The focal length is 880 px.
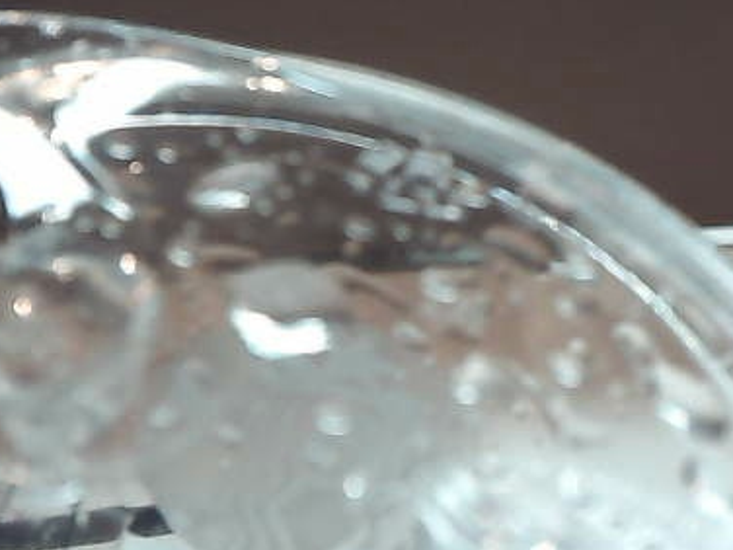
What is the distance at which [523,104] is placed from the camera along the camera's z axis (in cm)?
40.7

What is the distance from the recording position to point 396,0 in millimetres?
355

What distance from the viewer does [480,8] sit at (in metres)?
0.367

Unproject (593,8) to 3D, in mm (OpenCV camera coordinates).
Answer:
(97, -114, 381)

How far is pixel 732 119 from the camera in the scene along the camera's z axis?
446 millimetres

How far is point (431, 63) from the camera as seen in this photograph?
1.245ft

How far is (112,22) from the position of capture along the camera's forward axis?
0.329m

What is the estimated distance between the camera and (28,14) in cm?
31.9

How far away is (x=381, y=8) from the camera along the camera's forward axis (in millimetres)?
356

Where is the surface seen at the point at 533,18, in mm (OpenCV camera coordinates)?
(71, -109, 377)

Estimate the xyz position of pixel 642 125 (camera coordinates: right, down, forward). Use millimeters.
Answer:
(134, -73, 434)

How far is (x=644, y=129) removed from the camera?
43.6 centimetres
